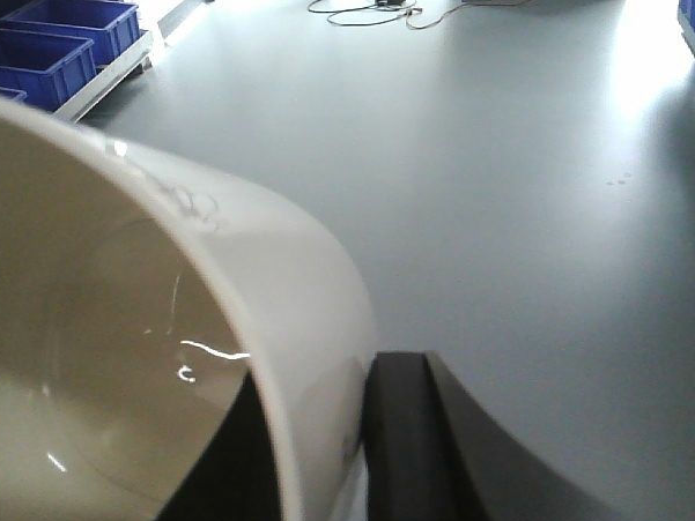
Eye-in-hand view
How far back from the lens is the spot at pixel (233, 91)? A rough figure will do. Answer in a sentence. Measured from the camera, the spot at pixel (233, 91) is 2.6 metres away.
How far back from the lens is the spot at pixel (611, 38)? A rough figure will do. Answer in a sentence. Measured from the camera, the spot at pixel (611, 38) is 2.5 metres away.
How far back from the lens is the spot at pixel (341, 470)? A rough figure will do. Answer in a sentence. Measured from the camera, the spot at pixel (341, 470) is 0.1 metres away.
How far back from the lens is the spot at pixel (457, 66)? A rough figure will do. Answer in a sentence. Measured from the camera, the spot at pixel (457, 66) is 2.5 metres away.
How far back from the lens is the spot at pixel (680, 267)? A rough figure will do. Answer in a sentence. Measured from the camera, the spot at pixel (680, 267) is 1.5 metres away.
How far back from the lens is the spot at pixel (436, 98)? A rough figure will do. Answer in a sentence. Measured from the camera, the spot at pixel (436, 98) is 2.3 metres away.
